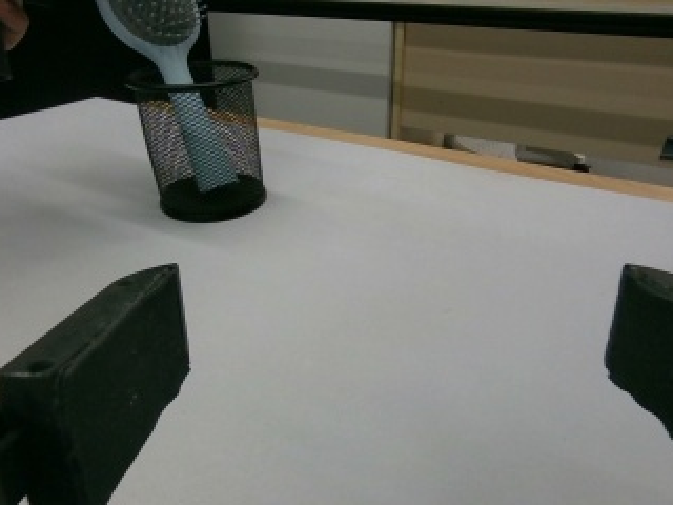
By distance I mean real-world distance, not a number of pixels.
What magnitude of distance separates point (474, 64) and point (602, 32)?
47.3 centimetres

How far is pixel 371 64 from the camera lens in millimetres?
1481

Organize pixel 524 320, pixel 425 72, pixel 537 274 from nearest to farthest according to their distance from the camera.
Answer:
pixel 524 320
pixel 537 274
pixel 425 72

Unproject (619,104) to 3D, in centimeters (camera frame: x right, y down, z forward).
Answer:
(77.0, -40.4, 120.7)

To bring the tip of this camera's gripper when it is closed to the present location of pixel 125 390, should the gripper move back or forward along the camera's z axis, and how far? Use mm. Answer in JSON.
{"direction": "back", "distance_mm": 42}

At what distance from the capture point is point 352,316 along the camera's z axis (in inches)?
9.68

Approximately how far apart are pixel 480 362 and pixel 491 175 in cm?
24.3

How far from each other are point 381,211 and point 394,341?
147 mm

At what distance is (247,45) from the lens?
5.518 ft

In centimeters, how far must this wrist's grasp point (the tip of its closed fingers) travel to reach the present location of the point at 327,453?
9.7

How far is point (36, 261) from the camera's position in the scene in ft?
0.969

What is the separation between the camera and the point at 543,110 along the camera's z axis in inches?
51.83

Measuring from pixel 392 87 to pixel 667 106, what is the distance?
779 millimetres

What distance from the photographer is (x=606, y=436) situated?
17.9 centimetres

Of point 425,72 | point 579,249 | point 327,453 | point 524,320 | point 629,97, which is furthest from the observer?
point 425,72

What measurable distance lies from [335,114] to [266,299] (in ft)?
4.802

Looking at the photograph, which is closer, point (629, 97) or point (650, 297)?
point (650, 297)

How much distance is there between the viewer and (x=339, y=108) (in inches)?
63.41

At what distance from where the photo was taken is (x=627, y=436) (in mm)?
179

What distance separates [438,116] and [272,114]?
2.135 feet

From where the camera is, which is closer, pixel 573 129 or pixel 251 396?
pixel 251 396

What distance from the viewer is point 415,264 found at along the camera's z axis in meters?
0.289

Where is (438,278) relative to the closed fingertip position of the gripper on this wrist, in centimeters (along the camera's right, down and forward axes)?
(4.9, 1.0, 16.4)

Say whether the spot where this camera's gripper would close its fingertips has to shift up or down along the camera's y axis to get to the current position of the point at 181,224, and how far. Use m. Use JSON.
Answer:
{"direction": "up", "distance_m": 0.027}

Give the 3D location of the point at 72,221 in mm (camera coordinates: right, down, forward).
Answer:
(-193, -22, 341)

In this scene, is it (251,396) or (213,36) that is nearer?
(251,396)

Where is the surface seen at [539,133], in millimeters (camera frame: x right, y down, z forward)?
(614, -360, 1356)
